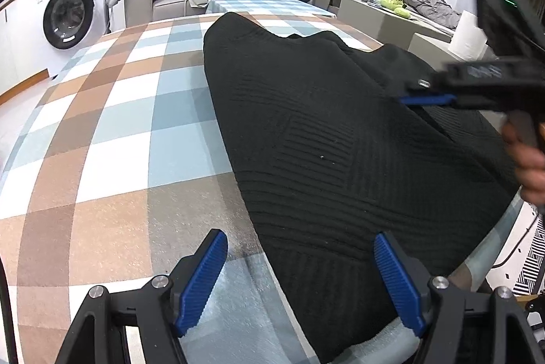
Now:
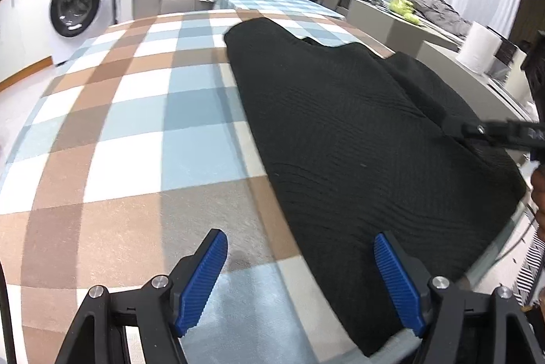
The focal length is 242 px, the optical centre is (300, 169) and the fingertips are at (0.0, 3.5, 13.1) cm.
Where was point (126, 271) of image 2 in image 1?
[114, 267]
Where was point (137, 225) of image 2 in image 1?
[125, 222]
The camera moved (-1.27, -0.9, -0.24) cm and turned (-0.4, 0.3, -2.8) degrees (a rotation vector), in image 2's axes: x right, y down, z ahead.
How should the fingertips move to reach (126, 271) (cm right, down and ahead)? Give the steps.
Same point in image 1: (114, 267)
Lens distortion: too large to triangulate
Estimated depth ≈ 11.4 cm
Right of the camera ≈ -11.1 cm
Down from the camera ≈ 6.5 cm
From the fingertips = (right, down, depth) - fingertips = (-11.1, 6.5, 11.4) - (0.0, 3.5, 13.1) = (-11.1, 3.0, -1.7) cm
Would the fingertips close on that exact spot? no
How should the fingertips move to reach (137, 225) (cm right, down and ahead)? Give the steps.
Same point in image 1: (125, 222)
Lens distortion: too large to triangulate
Estimated depth ≈ 13.7 cm
Right of the camera ≈ -11.4 cm
Down from the camera ≈ 3.9 cm
From the fingertips = (right, down, depth) - fingertips = (-11.4, 3.9, 13.7) - (0.0, 3.5, 13.1) = (-11.4, 0.4, 0.6) cm
Would the fingertips close on that exact spot? no
